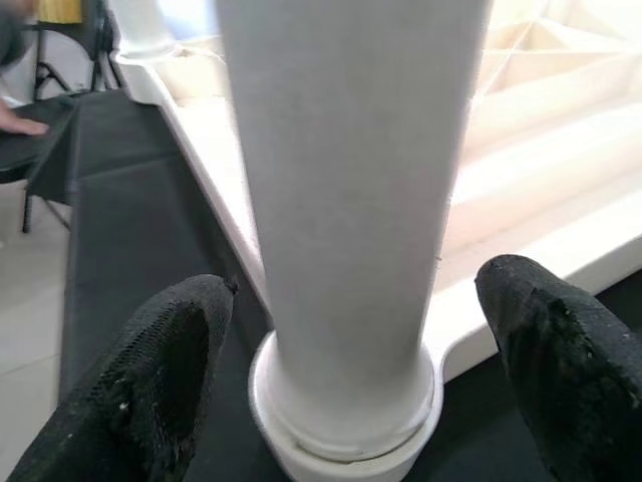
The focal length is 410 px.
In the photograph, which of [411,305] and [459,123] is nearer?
[459,123]

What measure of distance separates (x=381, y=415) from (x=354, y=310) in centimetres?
3.7

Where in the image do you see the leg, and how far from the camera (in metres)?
(352, 200), 0.061 metres

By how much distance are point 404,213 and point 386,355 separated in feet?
0.127

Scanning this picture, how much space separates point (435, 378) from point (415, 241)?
0.180ft

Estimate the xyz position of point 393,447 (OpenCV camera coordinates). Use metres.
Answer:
(0.017, 0.050, 0.098)

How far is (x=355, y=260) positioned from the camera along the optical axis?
6.7 centimetres

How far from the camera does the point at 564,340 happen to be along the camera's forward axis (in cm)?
6.8

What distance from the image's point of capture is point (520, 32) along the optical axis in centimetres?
33.6

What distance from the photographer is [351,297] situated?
0.074 m

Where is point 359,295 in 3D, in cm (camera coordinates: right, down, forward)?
(0.7, 1.0, 7.4)

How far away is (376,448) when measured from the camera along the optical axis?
0.318 ft

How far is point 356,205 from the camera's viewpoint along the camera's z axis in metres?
0.061

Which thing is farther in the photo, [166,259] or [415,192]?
[166,259]

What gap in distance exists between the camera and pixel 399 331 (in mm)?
86

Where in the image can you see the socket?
[349,471]

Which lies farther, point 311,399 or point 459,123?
point 311,399

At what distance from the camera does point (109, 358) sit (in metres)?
0.065

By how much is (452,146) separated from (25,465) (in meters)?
0.074
